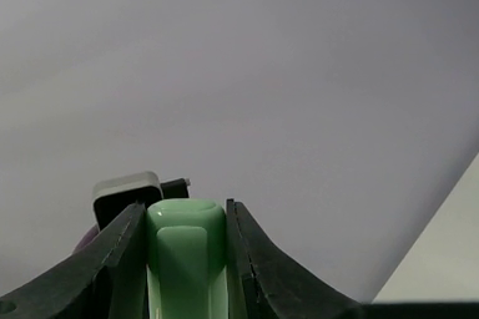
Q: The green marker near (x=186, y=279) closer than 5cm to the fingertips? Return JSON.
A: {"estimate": true}
